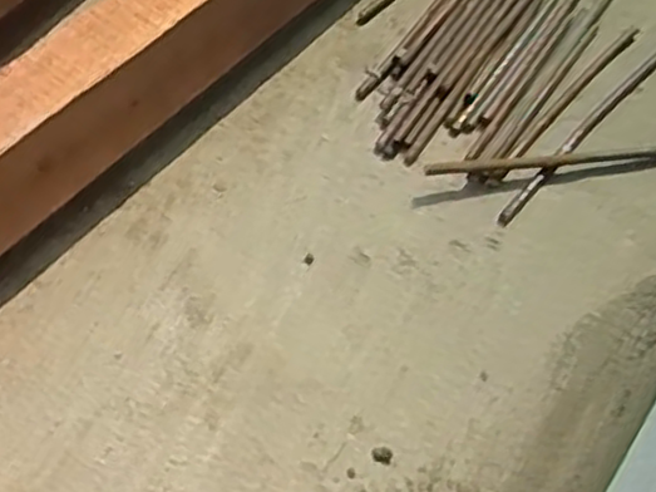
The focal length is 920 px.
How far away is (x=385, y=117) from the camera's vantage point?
0.59 meters

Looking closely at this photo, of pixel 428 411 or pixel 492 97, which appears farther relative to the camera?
pixel 492 97

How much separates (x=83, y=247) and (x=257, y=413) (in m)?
0.14

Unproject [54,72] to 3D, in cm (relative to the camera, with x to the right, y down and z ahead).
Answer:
(-14.7, -9.3, 49.4)

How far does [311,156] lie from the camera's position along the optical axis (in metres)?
0.58

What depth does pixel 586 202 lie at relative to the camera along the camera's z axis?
1.842 feet

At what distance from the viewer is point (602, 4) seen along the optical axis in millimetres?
630

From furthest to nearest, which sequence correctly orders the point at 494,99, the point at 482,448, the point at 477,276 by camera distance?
the point at 494,99 > the point at 477,276 > the point at 482,448

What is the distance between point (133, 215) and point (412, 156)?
0.571 ft

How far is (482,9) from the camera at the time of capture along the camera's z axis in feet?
2.04

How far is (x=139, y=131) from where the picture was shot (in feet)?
1.80

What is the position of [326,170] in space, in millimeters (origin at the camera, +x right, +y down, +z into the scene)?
(-1, -47, 571)

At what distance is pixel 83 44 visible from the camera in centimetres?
50.6

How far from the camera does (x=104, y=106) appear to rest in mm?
507

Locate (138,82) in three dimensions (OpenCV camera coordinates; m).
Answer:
(-0.107, -0.092, 0.519)

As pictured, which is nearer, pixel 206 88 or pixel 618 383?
pixel 618 383

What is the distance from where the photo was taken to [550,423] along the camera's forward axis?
1.620ft

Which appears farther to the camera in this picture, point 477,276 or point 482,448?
point 477,276

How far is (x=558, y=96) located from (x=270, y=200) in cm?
19.8

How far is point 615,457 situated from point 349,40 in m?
0.32

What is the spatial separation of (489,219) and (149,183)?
208 mm

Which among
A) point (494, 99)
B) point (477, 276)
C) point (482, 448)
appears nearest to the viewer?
point (482, 448)

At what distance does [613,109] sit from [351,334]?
22.8 centimetres
